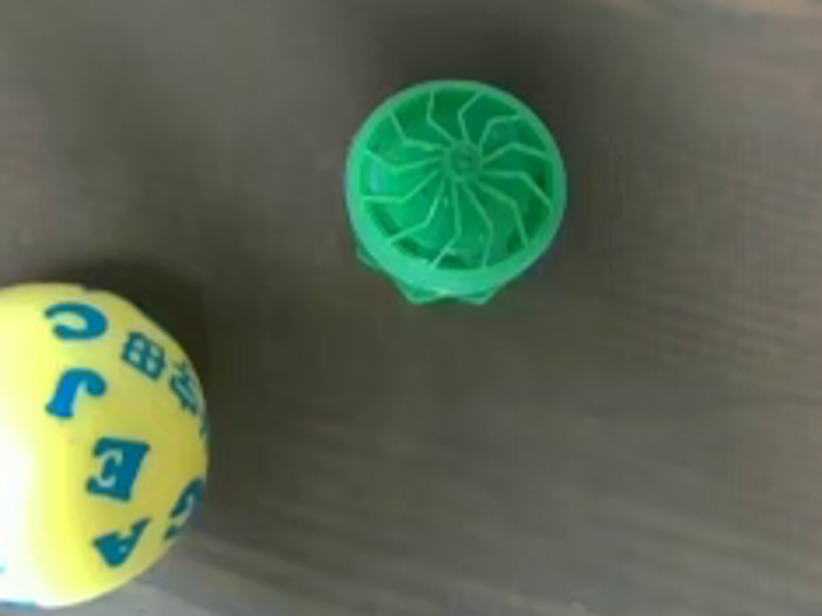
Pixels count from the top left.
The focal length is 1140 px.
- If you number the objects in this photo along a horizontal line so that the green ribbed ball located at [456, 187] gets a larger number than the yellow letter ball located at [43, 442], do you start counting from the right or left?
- Left.
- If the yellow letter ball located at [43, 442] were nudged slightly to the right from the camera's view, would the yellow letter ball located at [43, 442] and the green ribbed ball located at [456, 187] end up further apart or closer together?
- Closer together.
